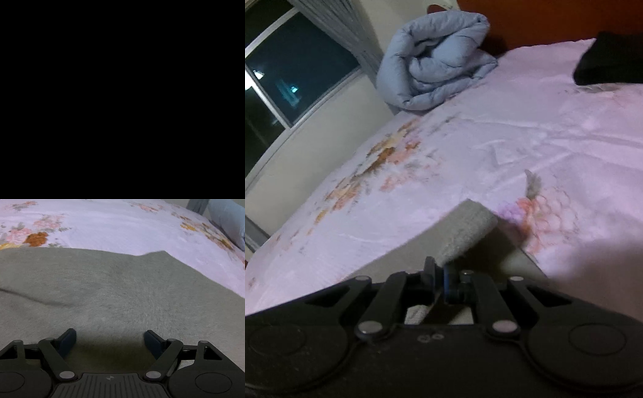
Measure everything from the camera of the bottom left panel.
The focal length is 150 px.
How far back from the lens is the pants located at (102, 296)?
Roughly 0.172 m
How far does the spot at pixel (102, 331) lie from the point of view of this shot?
Roughly 0.145 m
Estimate the camera's range to the spot at pixel (144, 362).
Roughly 0.133 m
Estimate the camera's range to the spot at pixel (171, 380).
Roughly 0.057 m
